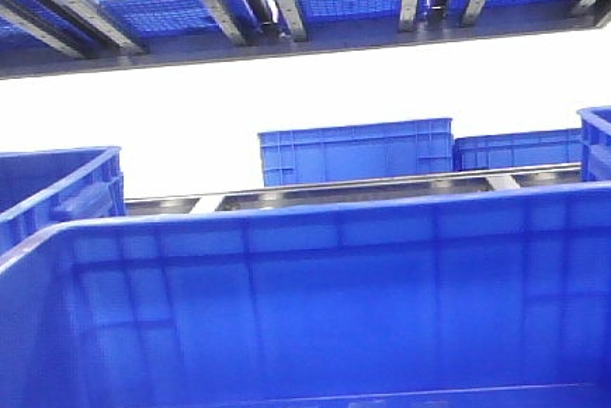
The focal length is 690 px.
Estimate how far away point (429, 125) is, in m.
1.56
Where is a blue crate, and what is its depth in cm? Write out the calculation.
Location: (395, 148)
Edge pixels: (262, 159), (451, 144)
Apparent size = √((451 - 262)² + (159 - 144)²) = 190 px
Real size ≈ 42.8 cm
Depth = focal length × real size / apparent size = 690 × 42.8 / 190 = 155.4 cm
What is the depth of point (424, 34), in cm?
211.9
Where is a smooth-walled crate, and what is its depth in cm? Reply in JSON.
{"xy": [559, 358], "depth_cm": 53.8}
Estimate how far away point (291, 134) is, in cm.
156.1
